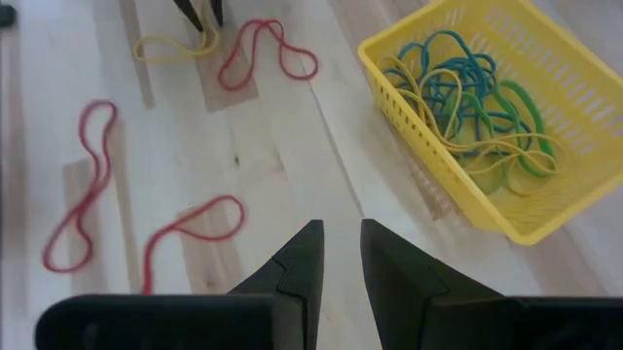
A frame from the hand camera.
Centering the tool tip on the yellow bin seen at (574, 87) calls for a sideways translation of 15.7 cm right.
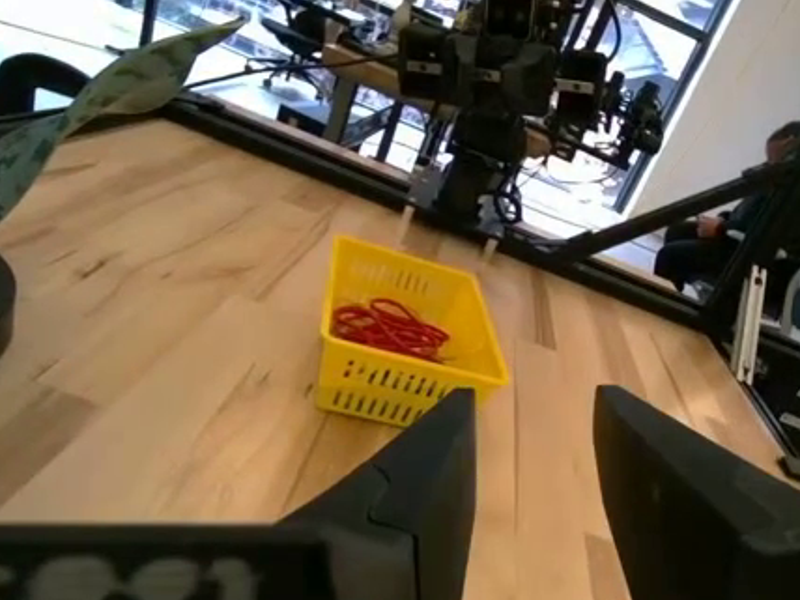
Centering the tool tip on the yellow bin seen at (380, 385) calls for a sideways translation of 7.2 cm left.
